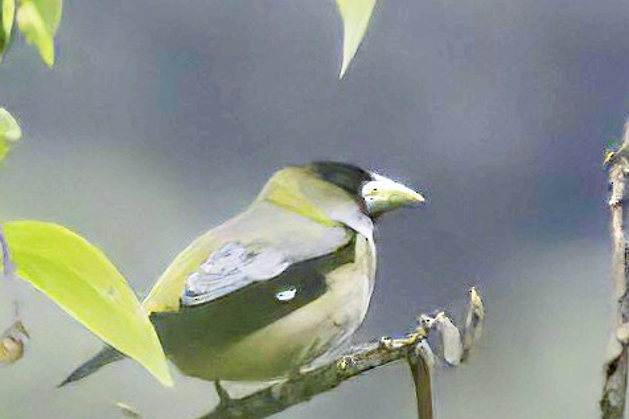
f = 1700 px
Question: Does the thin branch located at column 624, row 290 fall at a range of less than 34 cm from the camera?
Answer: No.

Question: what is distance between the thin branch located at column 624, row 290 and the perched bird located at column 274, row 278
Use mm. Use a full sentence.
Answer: A string stretched from the thin branch located at column 624, row 290 to the perched bird located at column 274, row 278 would measure 155 mm.

